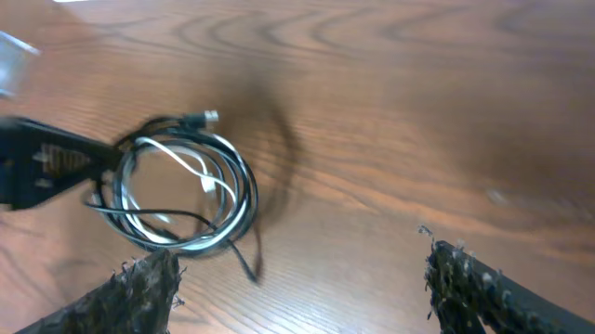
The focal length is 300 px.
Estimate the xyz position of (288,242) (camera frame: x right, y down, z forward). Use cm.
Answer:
(-0.7, 9.2, 36.1)

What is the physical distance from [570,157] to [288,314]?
32.7 cm

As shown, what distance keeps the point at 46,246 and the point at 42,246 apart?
1.0cm

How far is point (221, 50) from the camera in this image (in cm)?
51.4

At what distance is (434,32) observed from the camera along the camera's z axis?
38.4cm

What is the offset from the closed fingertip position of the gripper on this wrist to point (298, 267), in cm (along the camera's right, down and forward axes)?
(0.5, 8.3, 25.2)

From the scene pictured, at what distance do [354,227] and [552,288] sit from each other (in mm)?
181

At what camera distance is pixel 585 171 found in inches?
11.07

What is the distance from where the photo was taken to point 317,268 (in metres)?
0.339

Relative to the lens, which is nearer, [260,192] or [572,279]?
[572,279]

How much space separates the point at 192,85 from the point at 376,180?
348 mm

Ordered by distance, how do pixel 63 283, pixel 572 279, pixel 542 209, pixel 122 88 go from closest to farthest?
1. pixel 572 279
2. pixel 542 209
3. pixel 63 283
4. pixel 122 88

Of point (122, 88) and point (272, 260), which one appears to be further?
point (122, 88)

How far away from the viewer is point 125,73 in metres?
0.591

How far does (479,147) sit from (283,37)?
1.052ft

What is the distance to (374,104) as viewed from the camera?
381mm

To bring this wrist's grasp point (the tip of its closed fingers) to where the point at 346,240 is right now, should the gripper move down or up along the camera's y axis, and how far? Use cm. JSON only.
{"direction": "down", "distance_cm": 4.9}

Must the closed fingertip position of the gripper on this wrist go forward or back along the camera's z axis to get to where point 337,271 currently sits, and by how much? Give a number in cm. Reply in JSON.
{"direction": "forward", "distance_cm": 23.6}

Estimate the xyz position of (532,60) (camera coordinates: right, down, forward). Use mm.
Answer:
(263, -116, 330)

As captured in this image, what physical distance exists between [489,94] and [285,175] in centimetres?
25.4

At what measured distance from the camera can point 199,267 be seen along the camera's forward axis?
0.393 m

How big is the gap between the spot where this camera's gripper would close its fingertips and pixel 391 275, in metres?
0.251

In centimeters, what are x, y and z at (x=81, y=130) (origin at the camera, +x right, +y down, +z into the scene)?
(-41.5, -6.9, 58.2)

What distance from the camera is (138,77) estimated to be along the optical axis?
0.572 m

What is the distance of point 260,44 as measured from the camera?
486mm

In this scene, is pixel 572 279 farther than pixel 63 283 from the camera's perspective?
No

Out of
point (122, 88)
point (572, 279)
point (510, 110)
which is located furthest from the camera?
point (122, 88)
